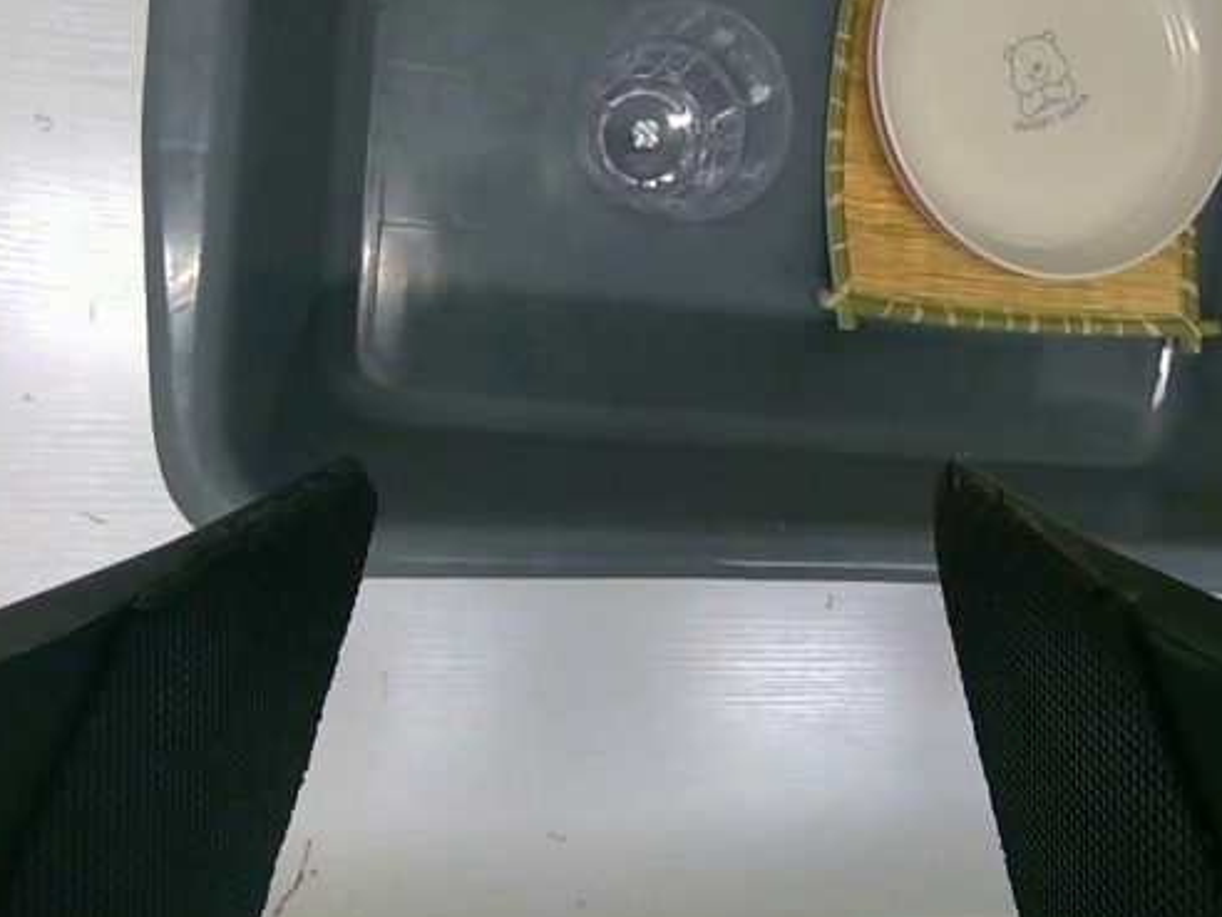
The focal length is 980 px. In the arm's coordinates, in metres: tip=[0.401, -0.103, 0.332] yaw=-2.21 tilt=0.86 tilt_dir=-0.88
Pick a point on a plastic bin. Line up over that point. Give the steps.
Plastic bin: pixel (264, 257)
Going straight down, the gripper lands at: (501, 358)
Error right in the image ≈ -0.085 m
Error up in the image ≈ 0.041 m
Image right, in the arm's axes = (cos(yaw), sin(yaw)) = (cos(-2.21), sin(-2.21)) = (-0.597, -0.803)
Image up, in the arm's axes = (-sin(yaw), cos(yaw)) = (0.803, -0.597)
Move = error right × image right + error up × image up = -0.085 × (-0.597, -0.803) + 0.041 × (0.803, -0.597) = (0.084, 0.044) m
Target = tip + move = (0.401, -0.103) + (0.084, 0.044) = (0.485, -0.059) m
Distance to move = √(0.084² + 0.044²) = 0.095 m
Already lined up (within 0.02 m)? 0.095 ≥ 0.02, so no
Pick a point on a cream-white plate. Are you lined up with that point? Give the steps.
Cream-white plate: pixel (1059, 55)
Going straight down, the gripper lands at: (501, 358)
Error right in the image ≈ 0.268 m
Error up in the image ≈ 0.148 m
Image right, in the arm's axes = (cos(yaw), sin(yaw)) = (cos(-2.21), sin(-2.21)) = (-0.597, -0.803)
Image up, in the arm's axes = (-sin(yaw), cos(yaw)) = (0.803, -0.597)
Move = error right × image right + error up × image up = 0.268 × (-0.597, -0.803) + 0.148 × (0.803, -0.597) = (-0.041, -0.304) m
Target = tip + move = (0.401, -0.103) + (-0.041, -0.304) = (0.360, -0.407) m
Distance to move = √((-0.041)² + (-0.304)²) = 0.307 m
Lined up (within 0.02 m)? 0.307 ≥ 0.02, so no
